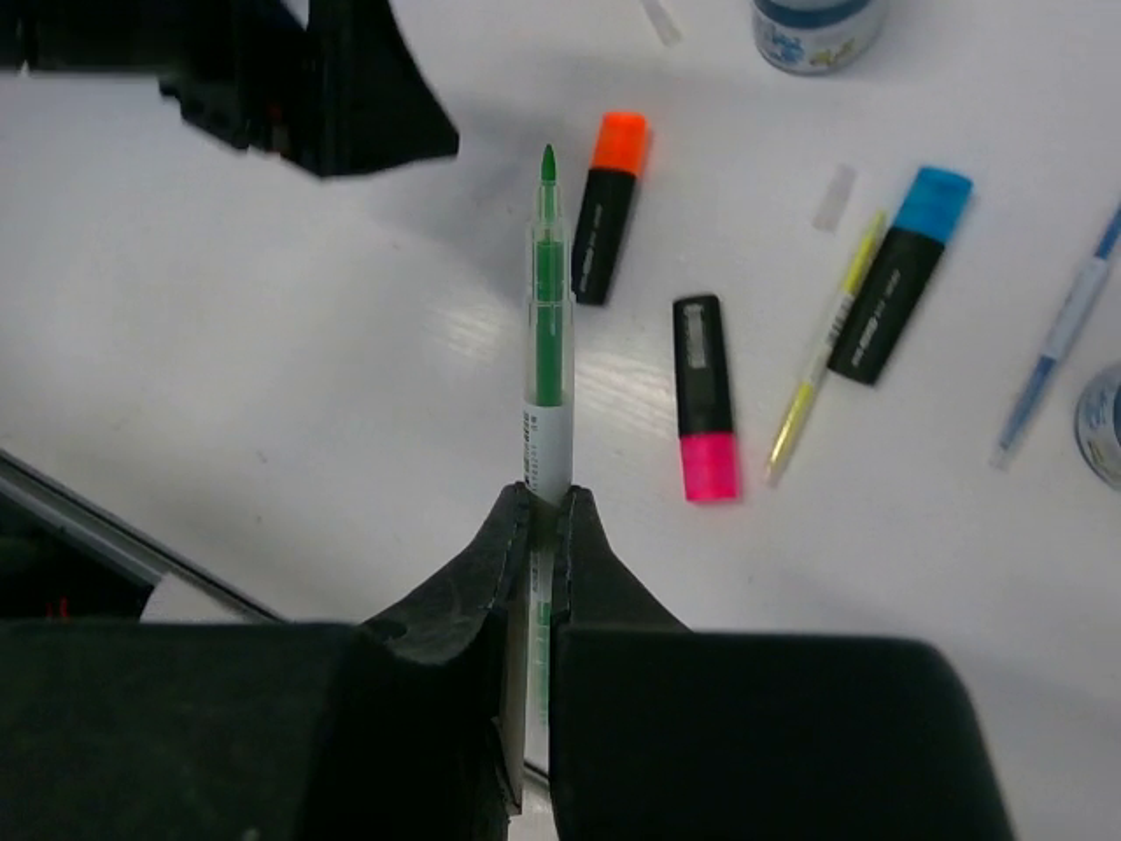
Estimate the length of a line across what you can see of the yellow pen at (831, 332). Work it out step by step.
Physical size ≈ 14.4 cm
Opposite edges: (769, 482), (881, 212)
Size in pixels = √((881 - 769)² + (482 - 212)²) = 292 px
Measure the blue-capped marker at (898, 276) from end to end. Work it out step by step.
Physical size ≈ 10.6 cm
Opposite edges: (848, 378), (950, 172)
Size in pixels = √((950 - 848)² + (378 - 172)²) = 230 px
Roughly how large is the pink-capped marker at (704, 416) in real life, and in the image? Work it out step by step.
Physical size ≈ 10.4 cm
Opposite edges: (692, 296), (714, 502)
Size in pixels = √((714 - 692)² + (502 - 296)²) = 207 px
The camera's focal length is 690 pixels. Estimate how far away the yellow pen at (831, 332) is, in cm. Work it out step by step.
Distance from the camera = focal length × physical size / size in pixels = 690 × 14.4 / 292 = 34.0 cm
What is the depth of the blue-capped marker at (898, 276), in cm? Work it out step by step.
Distance from the camera = focal length × physical size / size in pixels = 690 × 10.6 / 230 = 31.8 cm
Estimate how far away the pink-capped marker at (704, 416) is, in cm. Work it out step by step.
Distance from the camera = focal length × physical size / size in pixels = 690 × 10.4 / 207 = 34.7 cm
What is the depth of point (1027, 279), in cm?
31.5
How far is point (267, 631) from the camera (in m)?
0.03
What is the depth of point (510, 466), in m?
0.39
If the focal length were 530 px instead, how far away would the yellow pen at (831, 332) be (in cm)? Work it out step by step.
Distance from the camera = focal length × physical size / size in pixels = 530 × 14.4 / 292 = 26.1 cm
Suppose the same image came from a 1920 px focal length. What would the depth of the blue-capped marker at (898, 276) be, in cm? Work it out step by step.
Distance from the camera = focal length × physical size / size in pixels = 1920 × 10.6 / 230 = 88.5 cm
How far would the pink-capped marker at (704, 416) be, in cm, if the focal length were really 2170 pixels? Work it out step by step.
Distance from the camera = focal length × physical size / size in pixels = 2170 × 10.4 / 207 = 109.0 cm
